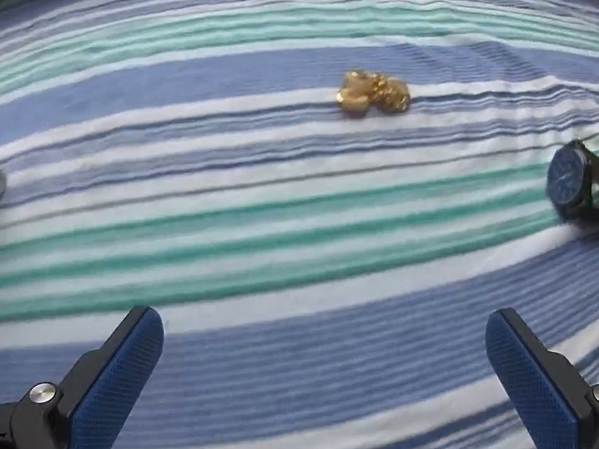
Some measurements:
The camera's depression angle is 60°.
